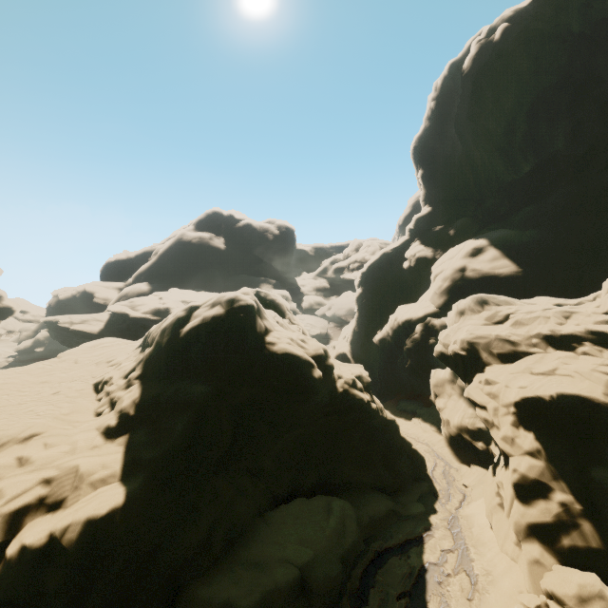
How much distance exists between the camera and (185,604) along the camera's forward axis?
30.1 ft

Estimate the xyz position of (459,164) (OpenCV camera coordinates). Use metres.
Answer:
(19.94, -17.87, 39.03)

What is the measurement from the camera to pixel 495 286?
88.6ft

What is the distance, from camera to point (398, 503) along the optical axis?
15977mm

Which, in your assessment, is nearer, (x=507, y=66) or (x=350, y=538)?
(x=350, y=538)

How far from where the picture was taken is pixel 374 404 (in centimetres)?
1650

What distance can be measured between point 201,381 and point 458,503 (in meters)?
16.2

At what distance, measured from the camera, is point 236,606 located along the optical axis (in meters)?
8.98

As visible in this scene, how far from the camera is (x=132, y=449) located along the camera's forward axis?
998 cm

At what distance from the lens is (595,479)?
11086 millimetres

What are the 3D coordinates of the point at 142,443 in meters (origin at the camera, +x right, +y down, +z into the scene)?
(-5.36, 4.63, 10.12)

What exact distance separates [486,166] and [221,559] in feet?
149

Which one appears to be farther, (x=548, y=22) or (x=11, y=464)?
(x=548, y=22)

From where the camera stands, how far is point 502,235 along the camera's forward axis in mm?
29562

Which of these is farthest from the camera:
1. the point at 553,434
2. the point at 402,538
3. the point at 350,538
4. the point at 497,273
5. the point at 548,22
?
the point at 548,22

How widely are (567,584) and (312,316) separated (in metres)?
63.2

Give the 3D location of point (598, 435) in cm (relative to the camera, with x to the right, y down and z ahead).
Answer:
(1160, 519, 1199)

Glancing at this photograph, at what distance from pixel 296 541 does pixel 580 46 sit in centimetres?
4583

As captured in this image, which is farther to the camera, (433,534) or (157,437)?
(433,534)

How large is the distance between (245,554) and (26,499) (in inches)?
270

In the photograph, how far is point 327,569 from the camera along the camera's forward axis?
1041 cm

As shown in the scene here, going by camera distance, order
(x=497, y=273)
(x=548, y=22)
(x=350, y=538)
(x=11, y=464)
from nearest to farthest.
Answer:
(x=11, y=464)
(x=350, y=538)
(x=497, y=273)
(x=548, y=22)

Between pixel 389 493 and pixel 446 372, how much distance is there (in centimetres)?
1158
